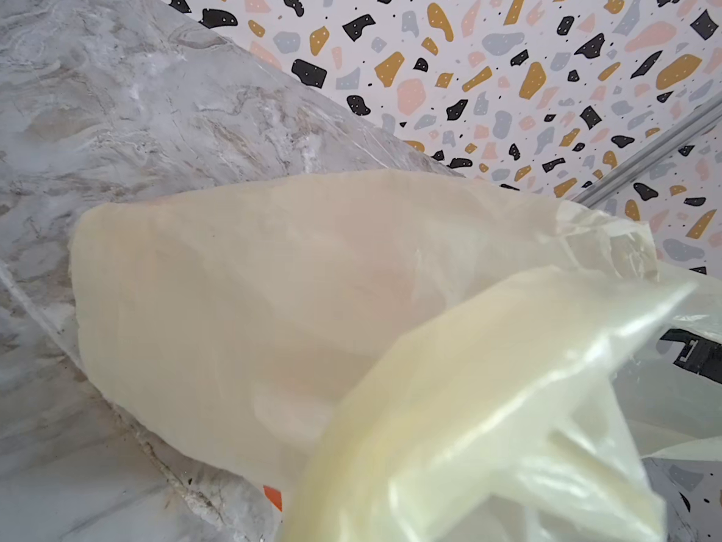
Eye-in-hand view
closer to camera (the point at <109, 44> vs the point at <593, 71>) = The point at <109, 44>
which farther the point at <622, 165> or the point at <278, 116> = The point at <622, 165>
the point at <621, 37> behind the point at <11, 531> (depth) = 475mm
the point at <258, 523> distance from viewpoint = 271mm
